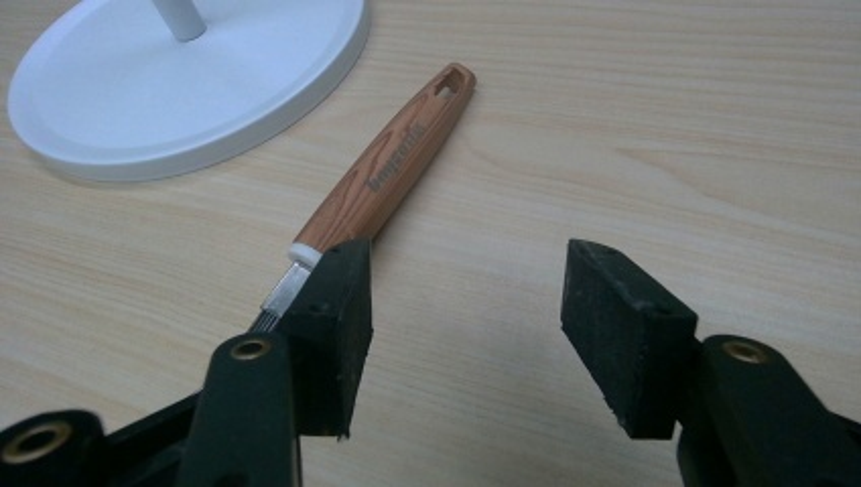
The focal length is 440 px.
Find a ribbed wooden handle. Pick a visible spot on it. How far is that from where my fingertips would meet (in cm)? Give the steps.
Where the fingertips would meet: pixel (464, 268), depth ~ 11.2 cm
Ribbed wooden handle: pixel (362, 199), depth ~ 16.1 cm
Ahead = object depth - fingertip depth = 16.1 - 11.2 = 4.9 cm
Right of the fingertips ~ -3.3 cm
Down from the fingertips ~ -2.2 cm
Distance = sqrt(ahead**2 + right**2 + down**2) = sqrt(4.9**2 + (-3.3)**2 + (-2.2)**2) = 6.3 cm
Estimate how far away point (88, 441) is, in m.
0.054
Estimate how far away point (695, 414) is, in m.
0.068
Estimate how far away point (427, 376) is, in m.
0.145
